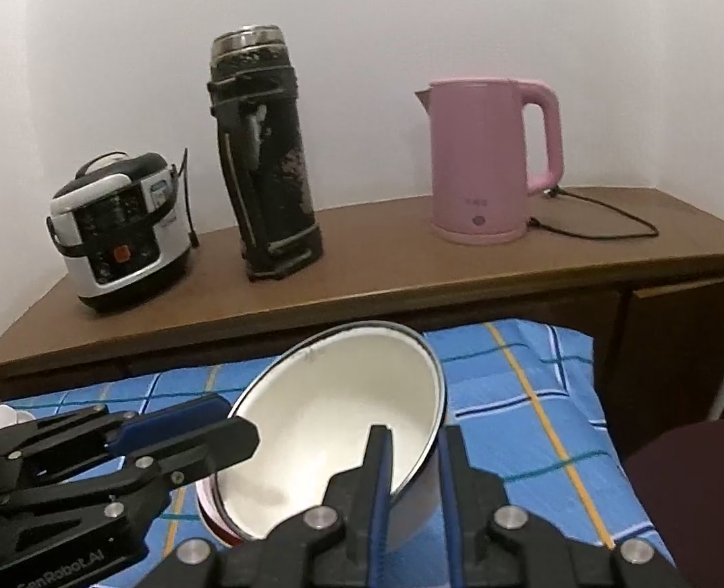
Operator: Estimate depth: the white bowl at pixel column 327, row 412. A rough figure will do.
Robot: Approximately 19 cm.
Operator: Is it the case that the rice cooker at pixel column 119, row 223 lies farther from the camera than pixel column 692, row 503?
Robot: Yes.
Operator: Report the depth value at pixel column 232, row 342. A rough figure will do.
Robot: Approximately 49 cm.
